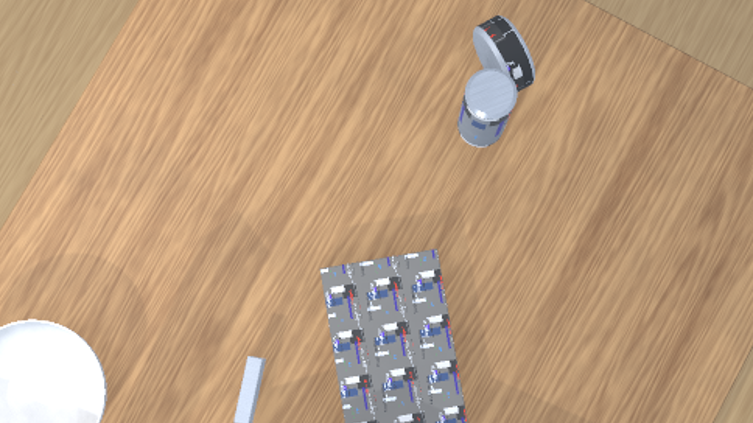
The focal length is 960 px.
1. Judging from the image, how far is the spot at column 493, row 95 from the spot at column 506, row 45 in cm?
9
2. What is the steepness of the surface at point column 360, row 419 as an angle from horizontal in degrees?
0
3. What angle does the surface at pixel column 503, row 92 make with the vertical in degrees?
90
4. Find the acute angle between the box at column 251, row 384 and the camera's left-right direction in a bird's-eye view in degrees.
79
